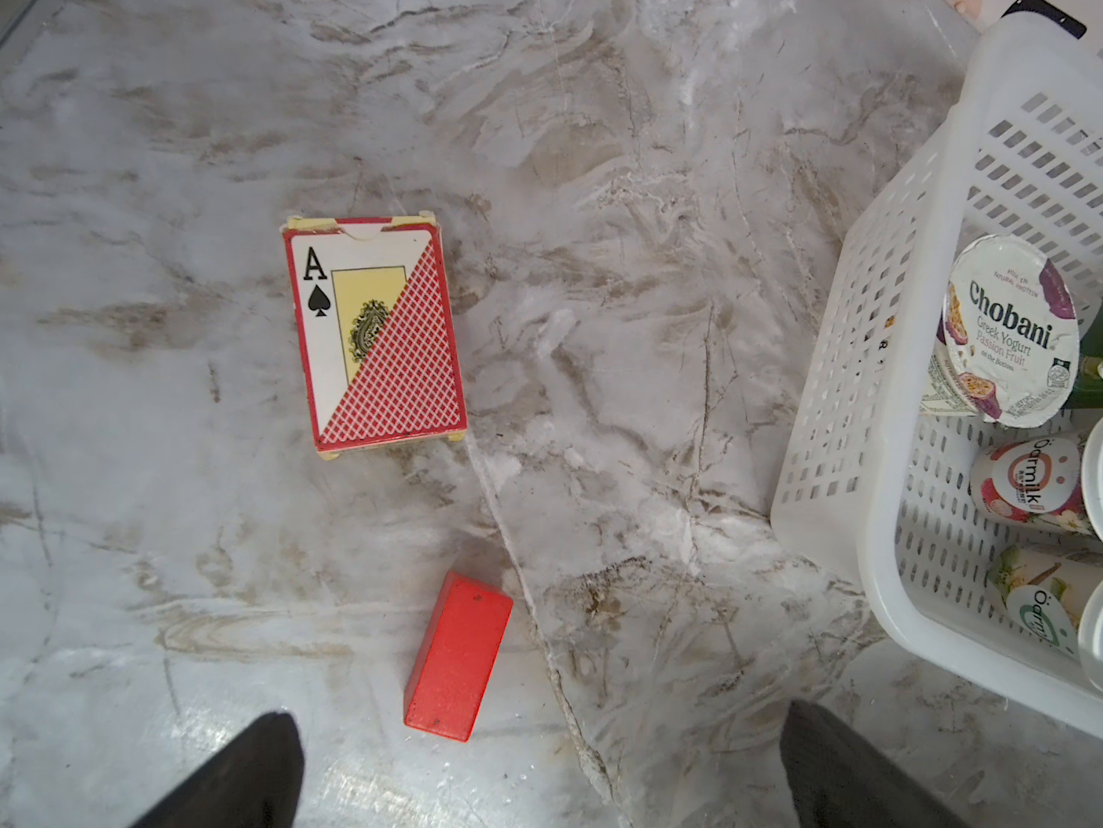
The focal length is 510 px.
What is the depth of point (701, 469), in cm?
27.6
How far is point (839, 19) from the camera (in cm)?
32.6
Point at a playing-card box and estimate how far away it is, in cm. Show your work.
Location: (368, 268)
Edge pixels: (358, 218), (392, 442)
Size in pixels = sqrt((392 - 358)**2 + (442 - 218)**2) = 227 px
Actual size ~ 9.2 cm
Depth = focal length * actual size / size in pixels = 510 * 9.2 / 227 = 20.7 cm
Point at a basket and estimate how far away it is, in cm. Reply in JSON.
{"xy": [1054, 161], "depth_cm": 23.6}
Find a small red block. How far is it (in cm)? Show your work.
Location: (458, 647)
Edge pixels: (421, 646), (492, 669)
Size in pixels = sqrt((492 - 421)**2 + (669 - 646)**2) = 75 px
Actual size ~ 3.1 cm
Depth = focal length * actual size / size in pixels = 510 * 3.1 / 75 = 21.1 cm
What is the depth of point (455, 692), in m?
0.206
